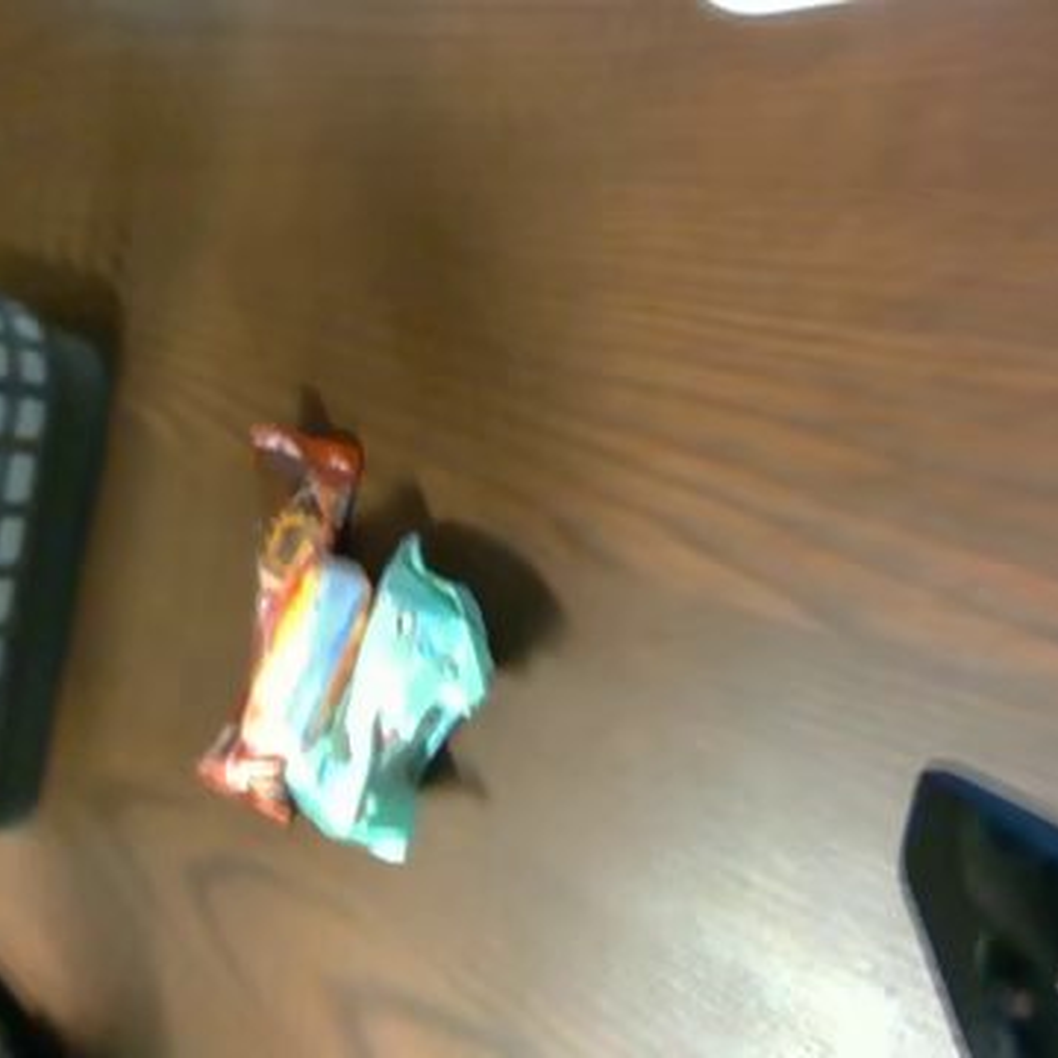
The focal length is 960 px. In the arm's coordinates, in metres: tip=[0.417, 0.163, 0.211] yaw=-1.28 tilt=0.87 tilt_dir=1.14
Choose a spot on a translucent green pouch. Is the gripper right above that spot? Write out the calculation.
Translucent green pouch: at (424, 662)
Spot straight below the gripper: (948, 717)
Error right in the image: about -0.161 m
Error up in the image: about 0.011 m
Image right, in the arm's axes = (cos(yaw), sin(yaw)) = (cos(-1.28), sin(-1.28)) = (0.287, -0.958)
Image up, in the arm's axes = (-sin(yaw), cos(yaw)) = (0.958, 0.287)
Move = error right * image right + error up * image up = -0.161 * (0.287, -0.958) + 0.011 * (0.958, 0.287) = (-0.036, 0.157) m
New position = tip + move = (0.417, 0.163) + (-0.036, 0.157) = (0.381, 0.320) m
Distance to move = sqrt((-0.036)^2 + 0.157^2) = 0.161 m
Lined up (within 0.02 m)? 0.161 >= 0.02, so no
